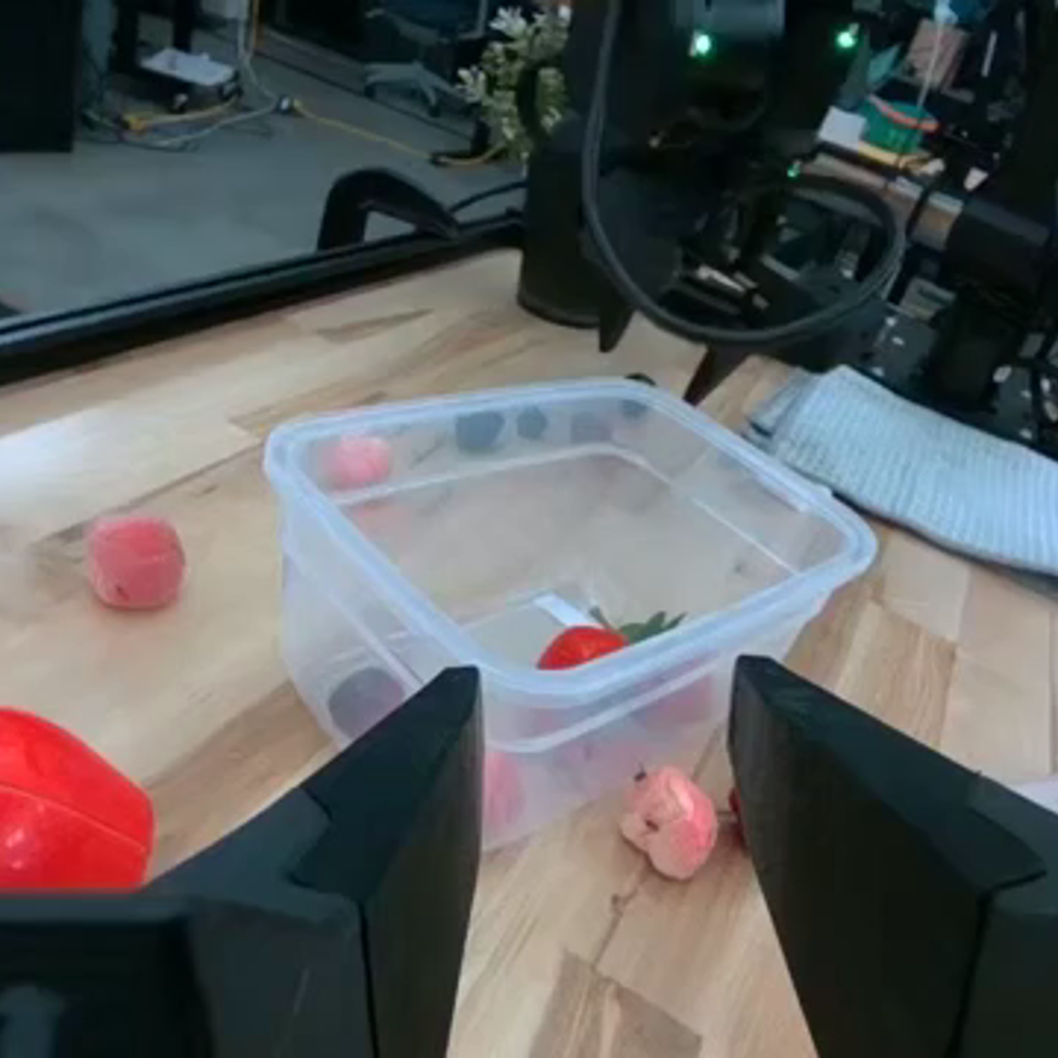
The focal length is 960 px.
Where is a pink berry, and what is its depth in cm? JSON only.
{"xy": [136, 556], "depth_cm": 30.2}
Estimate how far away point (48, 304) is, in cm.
230.7
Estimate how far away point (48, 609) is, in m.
0.298
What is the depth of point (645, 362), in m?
0.629
